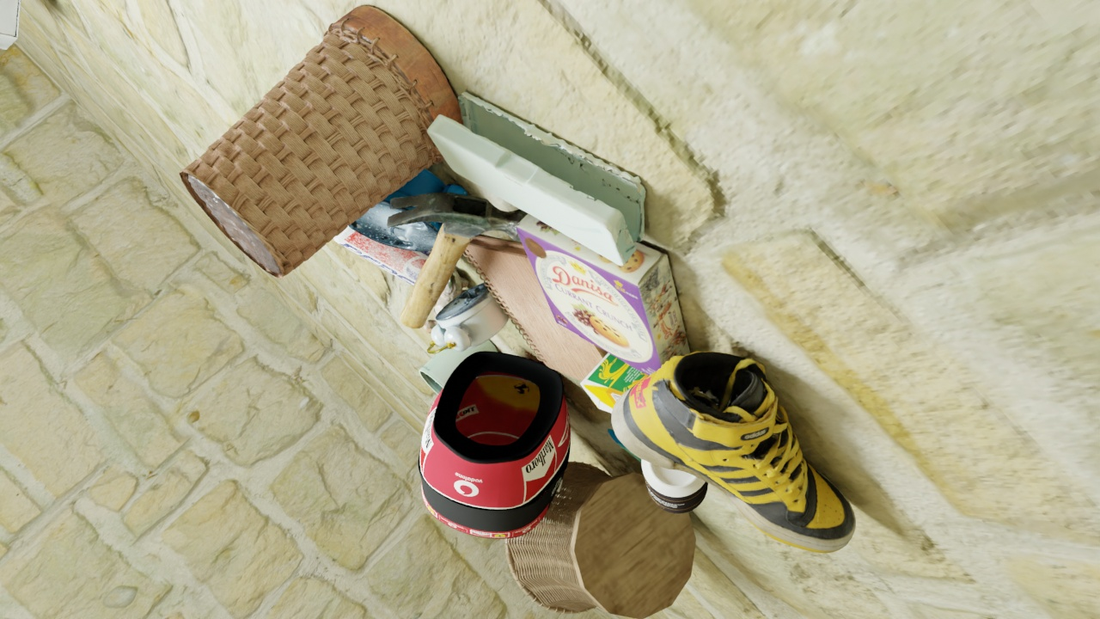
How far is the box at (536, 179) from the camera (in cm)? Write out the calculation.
Opposite edges: (428, 126), (643, 232)
True size ≈ 19.5 cm
Apparent size = √((643 - 428)² + (232 - 126)²) = 240 px
Focal length ≈ 790 px
Distance = focal length · true size / apparent size = 790 · 19.5 / 240 = 64.2 cm
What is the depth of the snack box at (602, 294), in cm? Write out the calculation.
Opposite edges: (518, 238), (686, 333)
True size ≈ 17.4 cm
Apparent size = √((686 - 518)² + (333 - 238)²) = 193 px
Distance = focal length · true size / apparent size = 790 · 17.4 / 193 = 71.2 cm
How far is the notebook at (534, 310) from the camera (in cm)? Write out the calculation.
Opposite edges: (475, 238), (586, 376)
True size ≈ 20.2 cm
Apparent size = √((586 - 475)² + (376 - 238)²) = 177 px
Distance = focal length · true size / apparent size = 790 · 20.2 / 177 = 90.2 cm
